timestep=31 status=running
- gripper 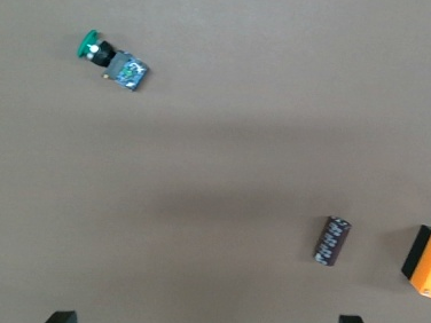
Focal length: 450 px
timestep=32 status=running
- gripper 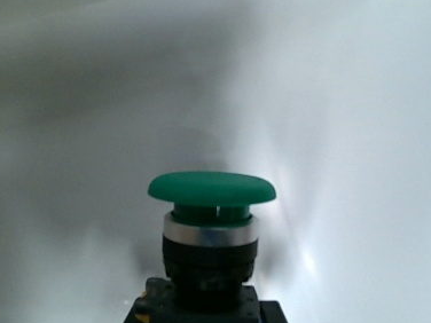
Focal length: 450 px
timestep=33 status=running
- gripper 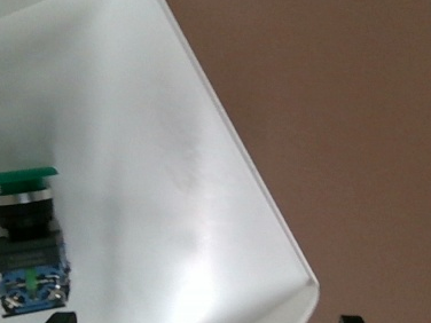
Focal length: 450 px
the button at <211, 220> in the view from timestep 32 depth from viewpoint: 5.4in.
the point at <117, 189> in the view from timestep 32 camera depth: 8.2in.
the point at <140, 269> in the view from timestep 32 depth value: 8.2in.
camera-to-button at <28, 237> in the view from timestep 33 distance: 9.8in.
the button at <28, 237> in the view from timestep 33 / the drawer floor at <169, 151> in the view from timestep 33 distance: 4.1in.
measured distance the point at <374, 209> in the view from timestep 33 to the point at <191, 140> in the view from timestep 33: 7.6in.
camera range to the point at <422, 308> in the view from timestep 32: 8.2in.
